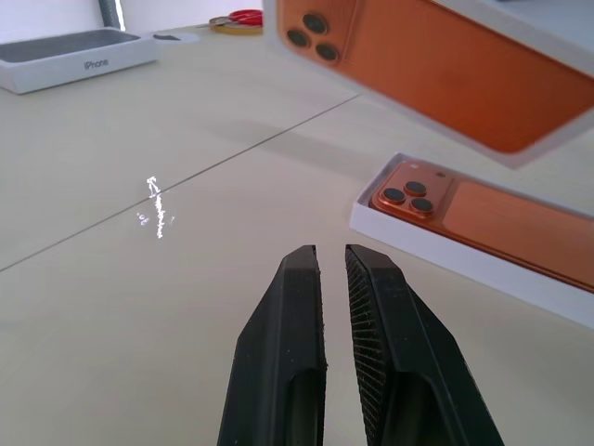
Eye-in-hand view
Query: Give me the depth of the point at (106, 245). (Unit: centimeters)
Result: It's roughly 21.5 cm from the lens.
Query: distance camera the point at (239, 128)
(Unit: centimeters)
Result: That's 34.7 cm.
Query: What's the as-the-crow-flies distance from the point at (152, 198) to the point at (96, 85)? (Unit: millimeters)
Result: I get 249 mm.
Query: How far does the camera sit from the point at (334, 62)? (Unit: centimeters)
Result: Maybe 18.4 cm.
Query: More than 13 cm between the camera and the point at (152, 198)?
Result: Yep.
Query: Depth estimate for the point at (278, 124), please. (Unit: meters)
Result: About 0.359 m from the camera.
